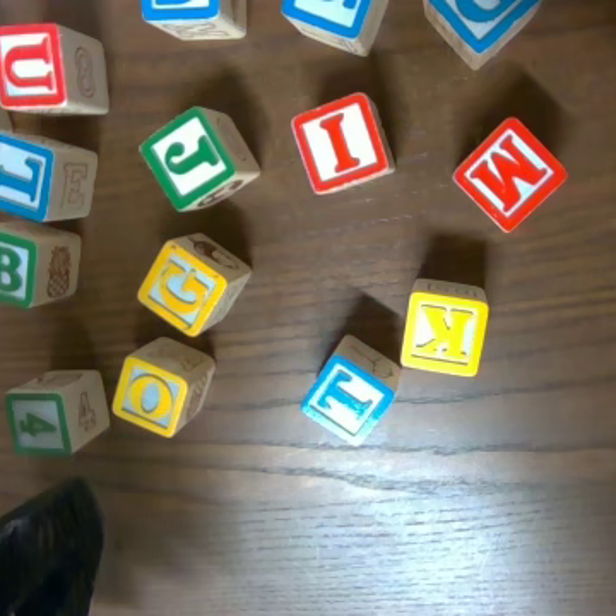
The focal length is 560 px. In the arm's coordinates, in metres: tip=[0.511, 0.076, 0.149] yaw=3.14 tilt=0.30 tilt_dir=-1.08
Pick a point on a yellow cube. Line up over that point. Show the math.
Yellow cube: pixel (449, 308)
Where the gripper would land: (412, 342)
Error right in the image ≈ 0.013 m
Error up in the image ≈ 0.013 m
Image right, in the arm's axes = (cos(yaw), sin(yaw)) = (cos(3.14), sin(3.14)) = (-1.000, 0.002)
Image up, in the arm's axes = (-sin(yaw), cos(yaw)) = (-0.002, -1.000)
Move = error right · image right + error up · image up = 0.013 · (-1.000, 0.002) + 0.013 · (-0.002, -1.000) = (-0.013, -0.013) m
Goal = tip + move = (0.511, 0.076) + (-0.013, -0.013) = (0.498, 0.063) m
Length of the move = √((-0.013)² + (-0.013)²) = 0.018 m
Lined up before the move (within 0.02 m)? 0.018 < 0.02, so yes
